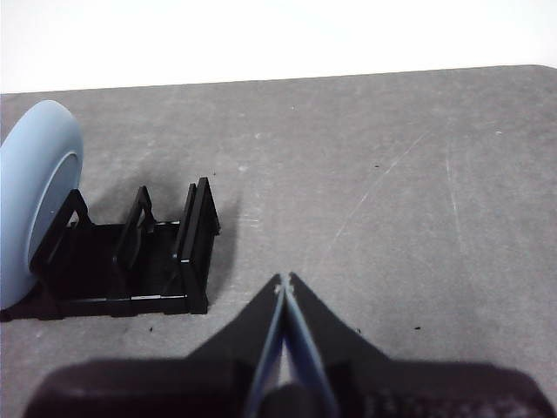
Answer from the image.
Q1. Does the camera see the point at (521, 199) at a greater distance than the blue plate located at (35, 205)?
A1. Yes

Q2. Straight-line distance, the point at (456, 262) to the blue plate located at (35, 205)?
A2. Approx. 39.0cm

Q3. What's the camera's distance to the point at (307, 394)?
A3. Approx. 8.9cm

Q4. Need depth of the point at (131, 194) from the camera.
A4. Approx. 52.6cm

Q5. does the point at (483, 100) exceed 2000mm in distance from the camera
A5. No

